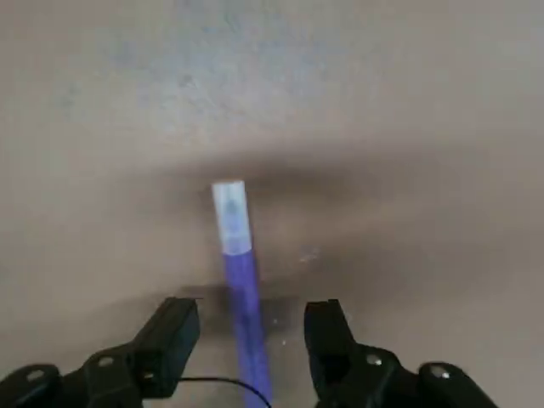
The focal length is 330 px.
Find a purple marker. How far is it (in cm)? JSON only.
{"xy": [244, 307], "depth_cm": 17.3}
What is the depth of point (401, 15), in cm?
15.4
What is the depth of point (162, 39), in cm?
15.3
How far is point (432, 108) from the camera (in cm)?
16.3
